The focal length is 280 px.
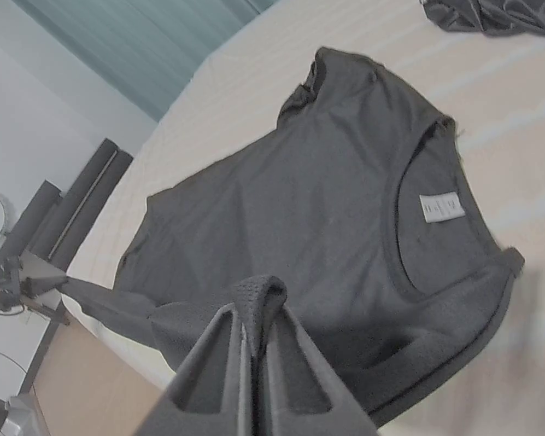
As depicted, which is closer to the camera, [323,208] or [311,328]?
[311,328]

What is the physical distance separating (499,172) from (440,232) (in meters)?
0.065

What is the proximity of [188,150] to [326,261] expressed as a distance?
554mm

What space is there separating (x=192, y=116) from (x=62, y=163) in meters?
1.827

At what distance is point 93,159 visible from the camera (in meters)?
2.064

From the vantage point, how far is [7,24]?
137.9 cm

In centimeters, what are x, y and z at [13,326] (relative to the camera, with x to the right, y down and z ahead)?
(-202.2, 99.1, 172.7)

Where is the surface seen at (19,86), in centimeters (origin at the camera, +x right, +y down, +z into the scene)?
(-206.2, -97.2, 159.1)

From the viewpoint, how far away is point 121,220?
75.8 centimetres

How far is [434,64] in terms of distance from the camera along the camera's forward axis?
0.268 m

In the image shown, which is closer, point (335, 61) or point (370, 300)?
point (370, 300)

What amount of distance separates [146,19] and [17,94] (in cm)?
127.8

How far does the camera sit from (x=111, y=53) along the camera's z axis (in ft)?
6.024

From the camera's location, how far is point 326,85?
1.293 feet

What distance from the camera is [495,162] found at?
0.184 m

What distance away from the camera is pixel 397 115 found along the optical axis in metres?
0.266

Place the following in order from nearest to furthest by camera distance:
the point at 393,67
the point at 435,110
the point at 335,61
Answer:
the point at 435,110 < the point at 393,67 < the point at 335,61

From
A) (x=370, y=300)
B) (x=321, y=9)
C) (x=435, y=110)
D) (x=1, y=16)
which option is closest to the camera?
(x=370, y=300)

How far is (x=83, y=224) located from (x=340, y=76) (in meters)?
2.266

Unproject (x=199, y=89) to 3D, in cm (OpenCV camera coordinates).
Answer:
(-29.7, -51.8, 105.5)

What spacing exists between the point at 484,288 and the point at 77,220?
243.2 cm

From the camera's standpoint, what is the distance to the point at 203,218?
427 mm

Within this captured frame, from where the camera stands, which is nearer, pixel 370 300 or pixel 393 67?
pixel 370 300
